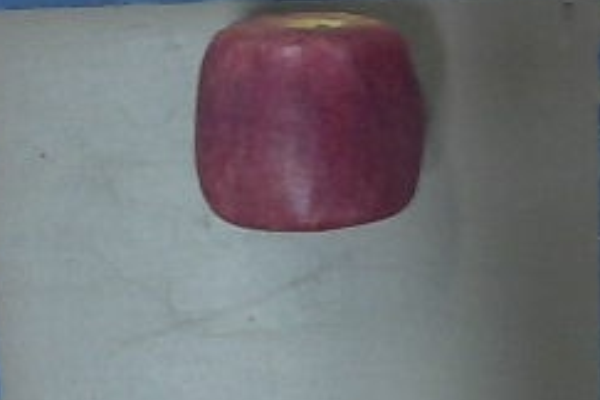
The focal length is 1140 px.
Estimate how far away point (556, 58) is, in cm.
41.4
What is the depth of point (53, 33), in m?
0.409
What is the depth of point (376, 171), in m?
0.358
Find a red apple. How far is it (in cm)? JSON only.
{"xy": [309, 97], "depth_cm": 34.9}
